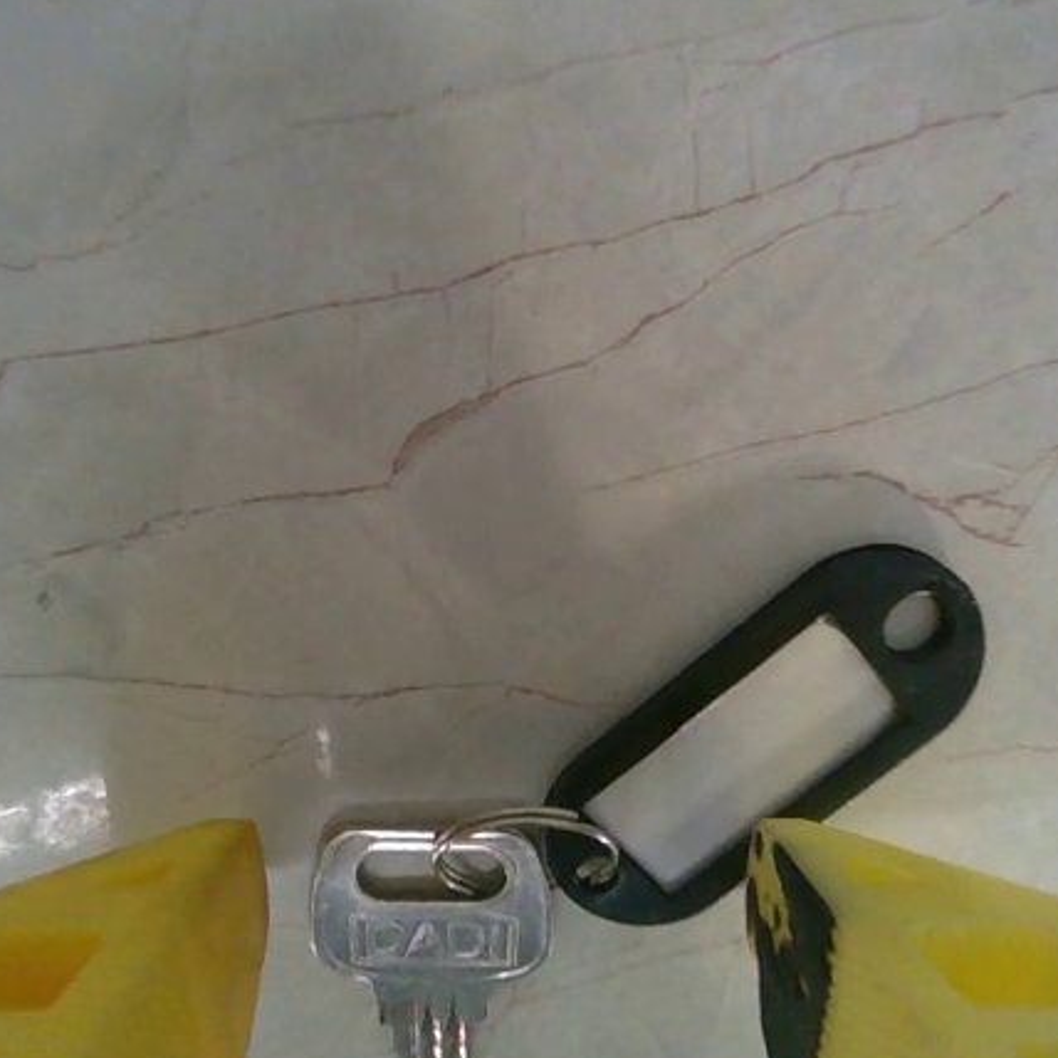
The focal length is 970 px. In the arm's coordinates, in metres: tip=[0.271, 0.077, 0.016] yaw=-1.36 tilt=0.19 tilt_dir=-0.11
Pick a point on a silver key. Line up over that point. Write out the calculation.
Silver key: at (433, 947)
Spot straight below the gripper: (502, 837)
Gap right in the image ≈ -0.007 m
Gap up in the image ≈ -0.014 m
Image right, in the arm's axes = (cos(yaw), sin(yaw)) = (cos(-1.36), sin(-1.36)) = (0.209, -0.978)
Image up, in the arm's axes = (-sin(yaw), cos(yaw)) = (0.978, 0.209)
Move = gap right × image right + gap up × image up = -0.007 × (0.209, -0.978) + (-0.014) × (0.978, 0.209) = (-0.015, 0.004) m
New position = tip + move = (0.271, 0.077) + (-0.015, 0.004) = (0.256, 0.081) m
Distance to move = √((-0.015)² + 0.004²) = 0.016 m
Already lined up (within 0.02 m)? 0.016 < 0.02, so yes
